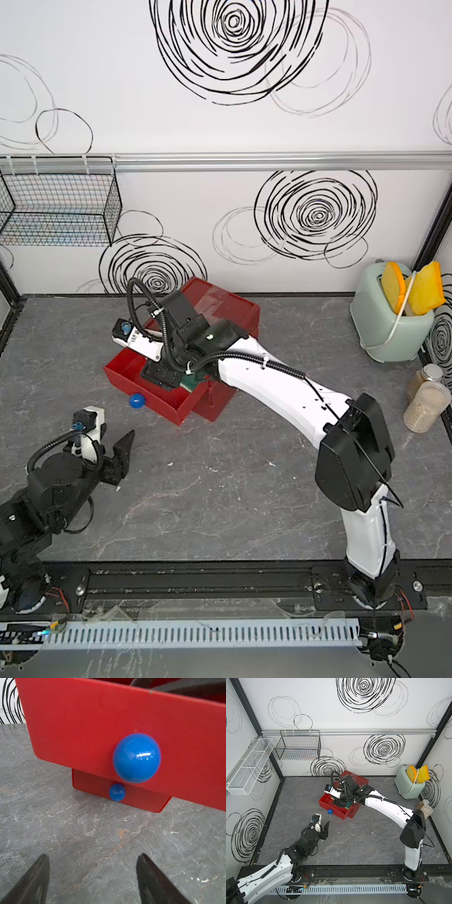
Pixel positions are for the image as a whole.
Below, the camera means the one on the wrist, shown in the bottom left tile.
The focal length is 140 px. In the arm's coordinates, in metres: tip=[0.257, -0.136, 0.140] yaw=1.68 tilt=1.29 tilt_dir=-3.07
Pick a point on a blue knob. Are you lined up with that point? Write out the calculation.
Blue knob: at (137, 758)
Spot straight below the gripper: (78, 901)
Gap right in the picture ≈ 0.020 m
Gap up in the picture ≈ 0.035 m
Picture right, in the arm's axes = (cos(yaw), sin(yaw)) = (cos(1.68), sin(1.68)) = (-0.109, 0.994)
Picture up, in the arm's axes = (-sin(yaw), cos(yaw)) = (-0.994, -0.109)
Move = gap right × picture right + gap up × picture up = 0.020 × (-0.109, 0.994) + 0.035 × (-0.994, -0.109) = (-0.037, 0.016) m
Target = tip + move = (0.257, -0.136) + (-0.037, 0.016) = (0.220, -0.120) m
Distance to move = √((-0.037)² + 0.016²) = 0.040 m
Lined up (within 0.02 m)? 0.040 ≥ 0.02, so no
